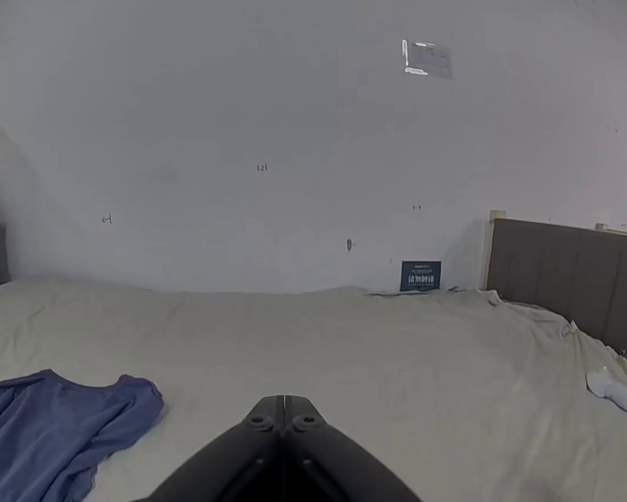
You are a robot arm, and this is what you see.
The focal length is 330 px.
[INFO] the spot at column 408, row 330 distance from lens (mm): 824
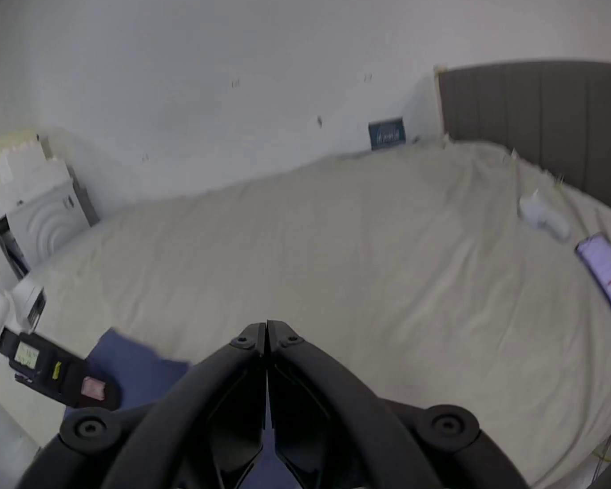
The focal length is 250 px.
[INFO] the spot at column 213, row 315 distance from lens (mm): 389
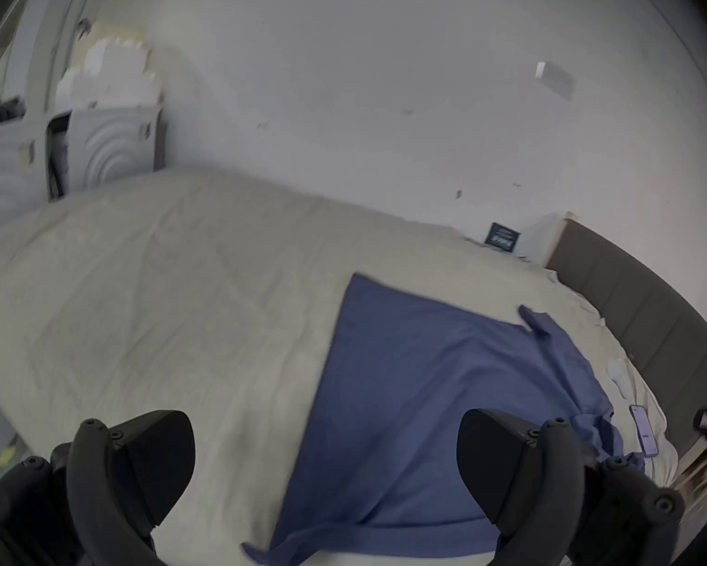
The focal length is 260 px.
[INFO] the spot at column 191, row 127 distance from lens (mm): 1059
